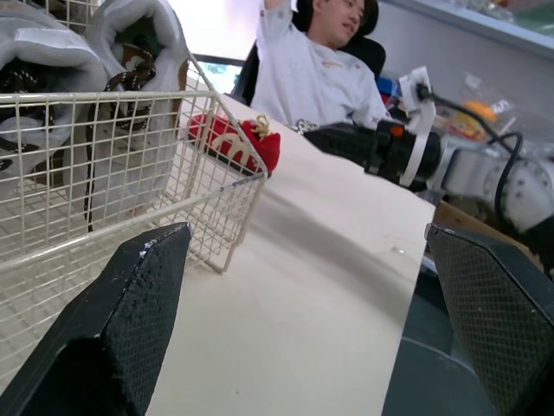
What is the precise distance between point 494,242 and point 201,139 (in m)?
0.257

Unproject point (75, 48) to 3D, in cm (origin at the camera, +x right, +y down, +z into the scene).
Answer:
(-10.3, -7.9, 17.3)

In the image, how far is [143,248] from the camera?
74mm

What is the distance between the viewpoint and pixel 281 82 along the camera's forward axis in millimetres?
1031

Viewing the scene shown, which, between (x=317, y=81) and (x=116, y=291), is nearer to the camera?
(x=116, y=291)

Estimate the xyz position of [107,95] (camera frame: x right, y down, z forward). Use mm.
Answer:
(-94, -60, 188)

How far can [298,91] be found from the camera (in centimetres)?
103.0

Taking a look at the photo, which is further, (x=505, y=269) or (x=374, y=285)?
(x=374, y=285)

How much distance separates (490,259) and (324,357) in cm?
23.3

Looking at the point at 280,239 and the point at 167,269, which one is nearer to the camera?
the point at 167,269

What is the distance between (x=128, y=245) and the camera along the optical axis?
7.7 cm

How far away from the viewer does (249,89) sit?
1.227 metres

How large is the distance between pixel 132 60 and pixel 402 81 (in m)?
0.256

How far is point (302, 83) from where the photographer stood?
1.038 m

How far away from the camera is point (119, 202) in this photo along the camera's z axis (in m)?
0.248

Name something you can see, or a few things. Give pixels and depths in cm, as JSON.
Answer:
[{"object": "basket", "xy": [130, 173], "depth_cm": 24.1}]

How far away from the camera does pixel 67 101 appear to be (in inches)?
6.82

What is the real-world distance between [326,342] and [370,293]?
0.325ft
